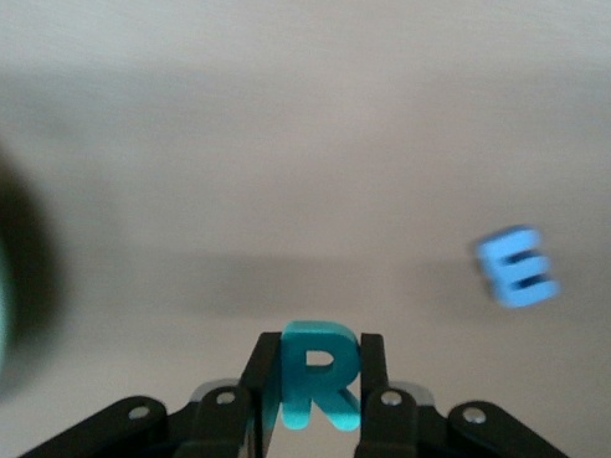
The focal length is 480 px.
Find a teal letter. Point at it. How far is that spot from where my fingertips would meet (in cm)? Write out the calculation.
Where the fingertips would meet: at (320, 375), depth ≈ 16.4 cm
Teal letter: at (311, 379), depth ≈ 14.6 cm
Forward = object depth - fingertip depth = 14.6 - 16.4 = -1.8 cm
Right of the fingertips ≈ -0.2 cm
Down from the fingertips ≈ -0.6 cm
Straight-line distance = √(forward² + right² + down²) = √((-1.8)² + (-0.2)² + (-0.6)²) = 1.9 cm
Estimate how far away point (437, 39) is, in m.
0.201
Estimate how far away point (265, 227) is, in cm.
23.0
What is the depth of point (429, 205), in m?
0.222
